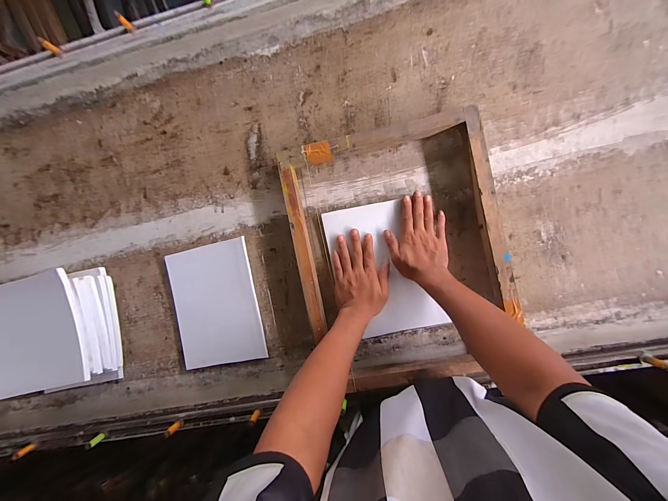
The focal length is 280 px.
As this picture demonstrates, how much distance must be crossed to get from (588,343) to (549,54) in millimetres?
565

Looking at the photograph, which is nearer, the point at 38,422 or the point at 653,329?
the point at 653,329

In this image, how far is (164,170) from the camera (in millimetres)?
659

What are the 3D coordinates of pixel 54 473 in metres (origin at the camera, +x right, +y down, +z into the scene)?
(-1.118, 0.890, 1.137)

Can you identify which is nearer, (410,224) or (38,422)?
(410,224)

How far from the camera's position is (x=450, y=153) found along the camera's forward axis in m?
0.583

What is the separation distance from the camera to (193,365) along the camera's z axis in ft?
2.080

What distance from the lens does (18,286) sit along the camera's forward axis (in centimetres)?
63.4

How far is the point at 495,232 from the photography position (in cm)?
52.6

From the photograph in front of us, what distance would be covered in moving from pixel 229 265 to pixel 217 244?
54 mm

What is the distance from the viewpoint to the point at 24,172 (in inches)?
27.24

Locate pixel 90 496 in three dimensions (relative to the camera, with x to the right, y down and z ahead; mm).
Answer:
(-923, 934, 1078)

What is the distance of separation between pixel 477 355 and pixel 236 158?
0.610 m

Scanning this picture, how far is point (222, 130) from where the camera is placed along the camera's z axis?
0.644 m

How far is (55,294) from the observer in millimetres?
678

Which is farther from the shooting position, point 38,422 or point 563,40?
point 38,422

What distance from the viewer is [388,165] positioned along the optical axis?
603 millimetres

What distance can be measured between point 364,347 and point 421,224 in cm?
28.5

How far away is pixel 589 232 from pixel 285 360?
2.185ft

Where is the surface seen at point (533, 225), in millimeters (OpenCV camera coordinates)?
(395, -50, 562)

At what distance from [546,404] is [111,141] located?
0.952 metres
